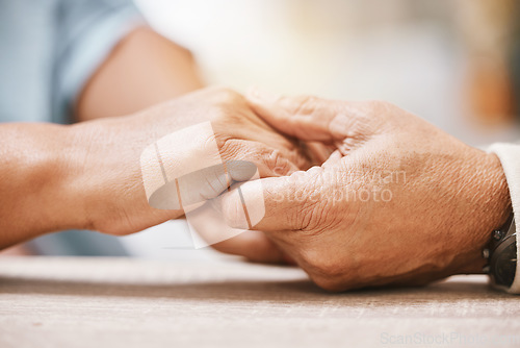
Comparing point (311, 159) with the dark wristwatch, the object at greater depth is point (311, 159).
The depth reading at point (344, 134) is 39.1 centimeters.
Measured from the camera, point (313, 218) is 35.2 centimeters away.
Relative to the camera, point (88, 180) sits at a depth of 37.7 centimeters.
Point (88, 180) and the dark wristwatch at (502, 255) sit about 22.2 centimeters from each other.
